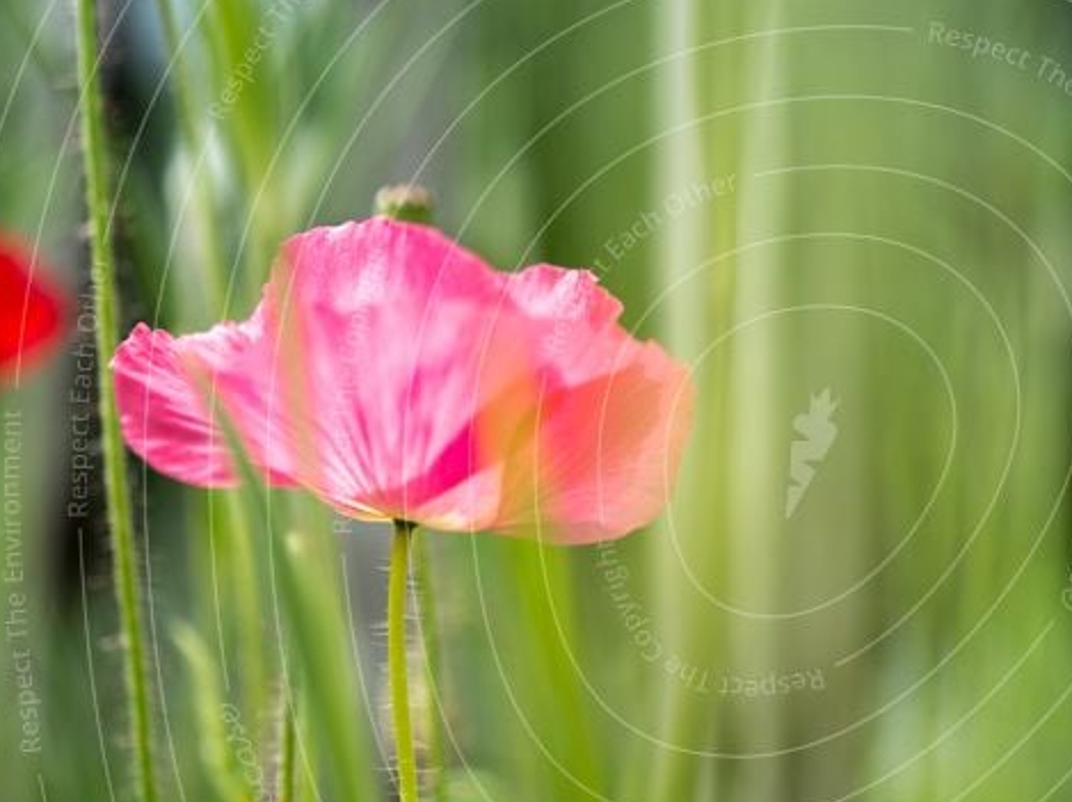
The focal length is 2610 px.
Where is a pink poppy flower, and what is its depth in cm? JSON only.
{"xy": [419, 391], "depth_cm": 31.5}
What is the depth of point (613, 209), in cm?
35.2
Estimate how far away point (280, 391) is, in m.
0.32
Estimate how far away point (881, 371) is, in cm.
36.4
